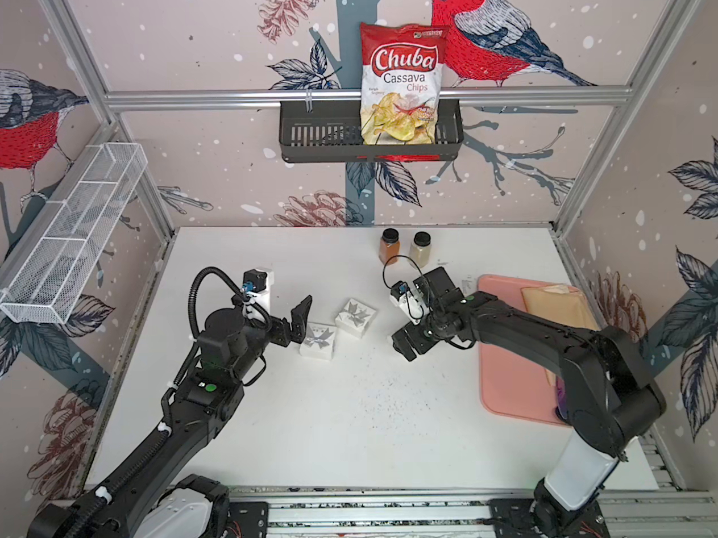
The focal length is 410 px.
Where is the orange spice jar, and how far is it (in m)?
(389, 242), 1.081 m
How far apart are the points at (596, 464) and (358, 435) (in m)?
0.442
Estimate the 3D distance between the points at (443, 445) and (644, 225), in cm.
65.9
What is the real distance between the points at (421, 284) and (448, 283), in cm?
4.9
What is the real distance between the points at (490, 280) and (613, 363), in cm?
59.0
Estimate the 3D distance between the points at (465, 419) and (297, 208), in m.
0.722
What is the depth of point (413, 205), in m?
1.225
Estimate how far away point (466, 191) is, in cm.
119.3
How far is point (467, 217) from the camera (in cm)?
125.8
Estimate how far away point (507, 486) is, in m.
0.795
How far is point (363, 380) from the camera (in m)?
0.931
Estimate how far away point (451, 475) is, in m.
0.810
